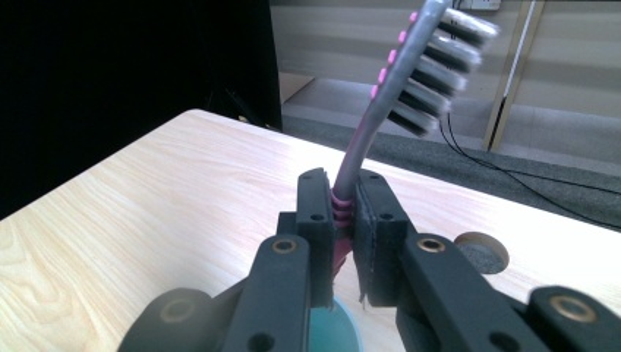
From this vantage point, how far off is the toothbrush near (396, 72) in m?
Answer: The toothbrush near (396, 72) sits 0.08 m from the camera.
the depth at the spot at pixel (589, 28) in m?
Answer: The spot at pixel (589, 28) has a depth from the camera of 1.00 m.
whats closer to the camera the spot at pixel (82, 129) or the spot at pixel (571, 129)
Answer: Looking at the spot at pixel (82, 129) and the spot at pixel (571, 129), what sits nearer the lens is the spot at pixel (82, 129).
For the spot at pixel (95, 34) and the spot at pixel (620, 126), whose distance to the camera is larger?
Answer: Of the spot at pixel (95, 34) and the spot at pixel (620, 126), the more remote from the camera is the spot at pixel (620, 126).
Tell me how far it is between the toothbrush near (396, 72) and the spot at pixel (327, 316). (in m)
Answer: A straight line from the toothbrush near (396, 72) to the spot at pixel (327, 316) would be 0.17 m long.
